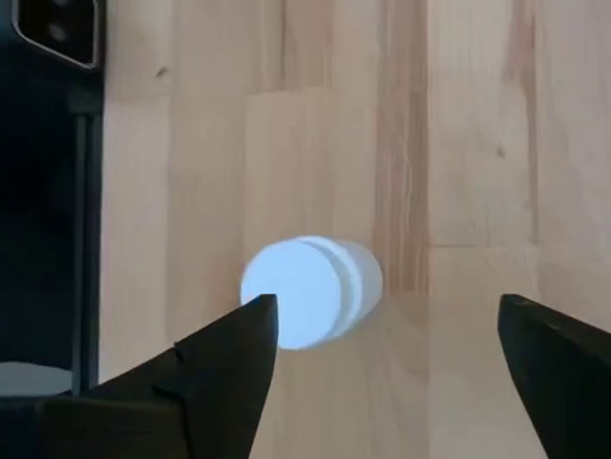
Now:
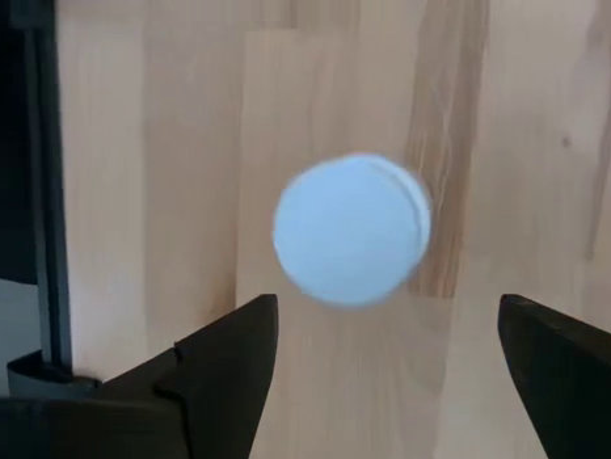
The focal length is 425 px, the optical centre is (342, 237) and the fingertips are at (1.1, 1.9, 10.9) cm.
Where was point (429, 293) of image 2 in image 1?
[408, 287]
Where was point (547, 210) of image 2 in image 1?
[495, 207]
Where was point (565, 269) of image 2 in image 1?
[519, 254]
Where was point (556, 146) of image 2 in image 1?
[494, 156]
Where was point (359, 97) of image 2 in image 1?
[336, 137]
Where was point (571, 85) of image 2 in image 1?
[496, 110]
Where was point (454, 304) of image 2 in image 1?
[430, 296]
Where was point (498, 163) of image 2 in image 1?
[451, 174]
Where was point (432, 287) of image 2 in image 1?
[409, 282]
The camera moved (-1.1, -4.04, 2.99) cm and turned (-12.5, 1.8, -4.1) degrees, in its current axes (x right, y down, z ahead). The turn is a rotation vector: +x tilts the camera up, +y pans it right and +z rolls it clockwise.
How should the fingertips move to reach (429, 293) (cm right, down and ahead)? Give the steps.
Same point in image 1: (408, 287)
Lens distortion: small
With the camera's turn undone = (408, 287) rotated by (12.5, -1.8, 4.1) degrees = (394, 198)
Parallax in y = 198 - 293 = -95 px
Pixels from centre = 198 - 237 = -39 px
Depth = (focal length * move down - pixels from centre * move ahead) / parallax = (425 * (-4.04) - (-39) * 2.99) / (-95) = (-1717 - (-116.61)) / (-95) = -1600.39 / (-95) = 16.8 cm
Right of the camera = (x - centre x) * depth / focal length = (429 - 342) * 16.8 / 425 = 3.4 cm
Down from the camera = (y - centre y) * depth / focal length = (293 - 237) * 16.8 / 425 = 2.2 cm
Offset = (right, down, depth) - fingertips = (3.4, 2.2, 16.8) - (1.1, 1.9, 10.9) = (2.3, 0.3, 5.9) cm
If I closed now, would that point be between the fingertips? no
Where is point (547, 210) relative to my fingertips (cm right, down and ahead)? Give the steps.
Same point in image 1: (495, 207)
Lens distortion: small
With the camera's turn undone = (495, 207) rotated by (12.5, -1.8, 4.1) degrees = (491, 123)
Parallax in y = 123 - 210 = -87 px
Pixels from centre = 123 - 237 = -114 px
Depth = (focal length * move down - pixels from centre * move ahead) / parallax = (425 * (-4.04) - (-114) * 2.99) / (-87) = (-1717 - (-340.86)) / (-87) = -1376.14 / (-87) = 15.8 cm
Right of the camera = (x - centre x) * depth / focal length = (547 - 342) * 15.8 / 425 = 7.6 cm
Down from the camera = (y - centre y) * depth / focal length = (210 - 237) * 15.8 / 425 = -1.0 cm
Offset = (right, down, depth) - fingertips = (7.6, -1.0, 15.8) - (1.1, 1.9, 10.9) = (6.5, -2.9, 4.9) cm
If I closed now, would that point be between the fingertips? no
